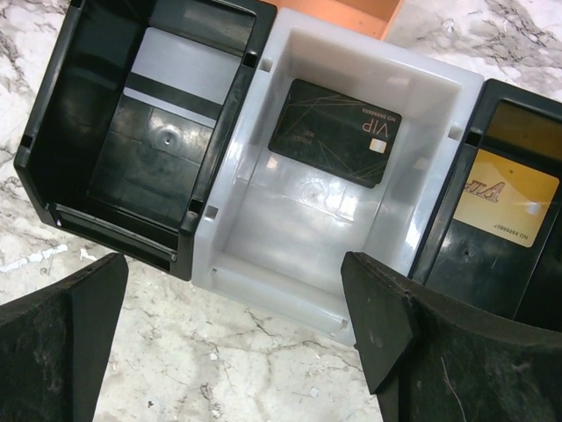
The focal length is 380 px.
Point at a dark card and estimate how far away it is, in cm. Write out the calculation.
Location: (335, 132)
Opposite edges: (281, 113), (389, 153)
Span in the image = √((389 - 281)² + (153 - 113)²) = 115 px
Real span ≈ 8.5 cm
Distance from the camera = focal length · real span / span in the image = 380 · 8.5 / 115 = 28.1 cm
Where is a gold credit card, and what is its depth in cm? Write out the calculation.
Location: (505, 198)
Opposite edges: (492, 234), (519, 164)
Span in the image = √((519 - 492)² + (234 - 164)²) = 75 px
Real span ≈ 5.4 cm
Distance from the camera = focal length · real span / span in the image = 380 · 5.4 / 75 = 27.4 cm
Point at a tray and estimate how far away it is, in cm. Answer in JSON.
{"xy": [215, 176], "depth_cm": 21.9}
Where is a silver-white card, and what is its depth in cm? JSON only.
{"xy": [179, 66], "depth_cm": 29.5}
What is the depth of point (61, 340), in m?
0.096
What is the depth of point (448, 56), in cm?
28.2
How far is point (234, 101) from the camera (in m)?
0.218
